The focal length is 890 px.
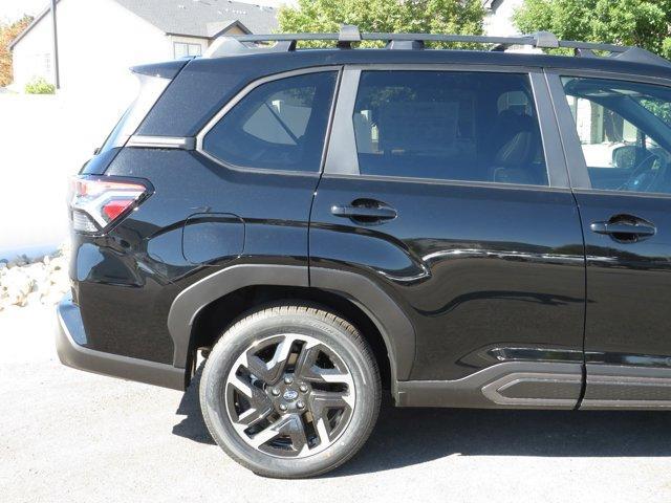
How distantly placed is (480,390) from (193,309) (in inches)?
49.3

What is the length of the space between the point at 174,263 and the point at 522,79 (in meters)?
1.69

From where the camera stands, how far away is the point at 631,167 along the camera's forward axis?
4.07 meters

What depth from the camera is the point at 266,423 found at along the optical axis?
12.9 feet

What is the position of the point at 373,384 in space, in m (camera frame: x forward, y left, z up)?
(3.79, -0.16, -0.56)

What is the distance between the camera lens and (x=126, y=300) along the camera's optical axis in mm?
3783

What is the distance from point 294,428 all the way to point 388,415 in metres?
0.96

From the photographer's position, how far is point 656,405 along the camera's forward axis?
3.79 m

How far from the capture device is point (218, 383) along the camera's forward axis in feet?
12.5

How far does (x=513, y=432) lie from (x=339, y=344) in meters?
1.26

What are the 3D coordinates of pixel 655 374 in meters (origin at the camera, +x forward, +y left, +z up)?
(3.73, -1.34, -0.52)

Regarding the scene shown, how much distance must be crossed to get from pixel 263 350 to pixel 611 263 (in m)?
1.50

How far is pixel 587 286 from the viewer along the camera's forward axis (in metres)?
3.65

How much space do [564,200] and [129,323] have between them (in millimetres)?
1907

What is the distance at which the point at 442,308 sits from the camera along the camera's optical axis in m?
3.67

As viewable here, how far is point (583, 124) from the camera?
12.8ft

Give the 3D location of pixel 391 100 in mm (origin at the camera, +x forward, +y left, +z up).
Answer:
(3869, -243, 657)

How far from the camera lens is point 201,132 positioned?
12.5 ft
